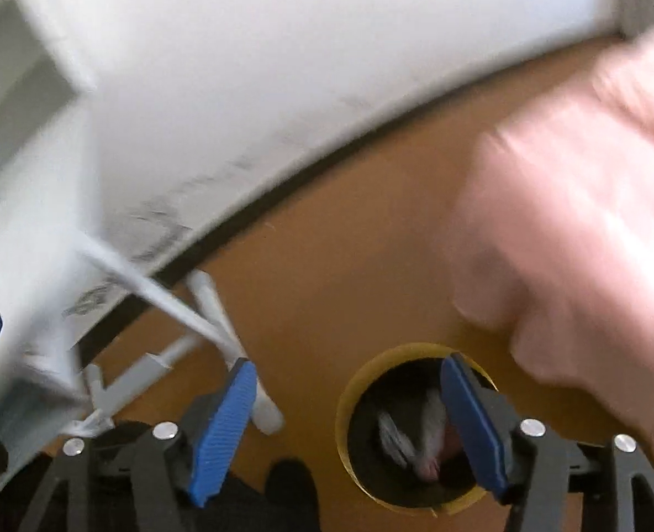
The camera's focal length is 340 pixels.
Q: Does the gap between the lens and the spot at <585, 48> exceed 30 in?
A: Yes.
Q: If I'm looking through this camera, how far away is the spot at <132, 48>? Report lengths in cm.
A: 47.6 cm.
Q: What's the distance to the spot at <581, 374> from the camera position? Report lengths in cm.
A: 32.8 cm.
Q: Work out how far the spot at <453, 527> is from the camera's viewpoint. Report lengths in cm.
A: 46.9 cm.
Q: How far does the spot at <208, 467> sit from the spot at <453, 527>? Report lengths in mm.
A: 658 mm.
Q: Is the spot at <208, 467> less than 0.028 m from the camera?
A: No.
